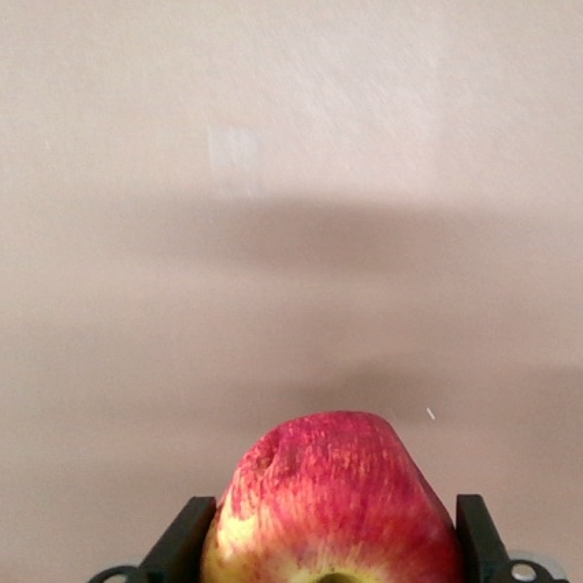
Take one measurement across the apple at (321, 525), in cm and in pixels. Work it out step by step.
Actual span ≈ 6.1 cm
Edge pixels: (212, 525), (452, 525)
Span in the image = 452 − 212 = 240 px
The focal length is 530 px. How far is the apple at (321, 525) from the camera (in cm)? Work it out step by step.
Distance from the camera = focal length × actual span ÷ span in the image = 530 × 6.1 ÷ 240 = 13.5 cm
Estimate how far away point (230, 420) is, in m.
0.283
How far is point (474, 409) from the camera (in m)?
0.285
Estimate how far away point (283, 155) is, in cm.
24.3
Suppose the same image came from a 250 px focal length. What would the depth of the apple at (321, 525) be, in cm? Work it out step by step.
Distance from the camera = focal length × actual span ÷ span in the image = 250 × 6.1 ÷ 240 = 6.4 cm
